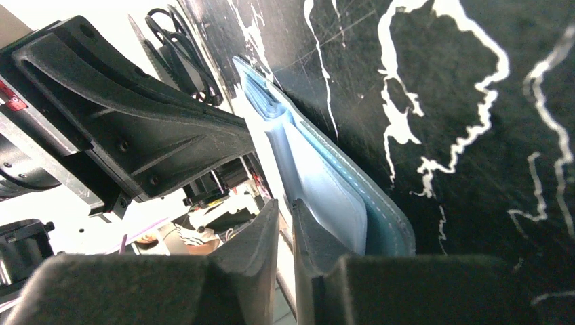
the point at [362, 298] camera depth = 1.4 inches
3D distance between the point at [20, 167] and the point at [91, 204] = 1.6 inches
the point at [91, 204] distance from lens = 6.6 inches
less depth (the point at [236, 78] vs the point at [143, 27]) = the point at [236, 78]
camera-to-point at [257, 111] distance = 4.9 inches
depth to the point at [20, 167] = 6.3 inches
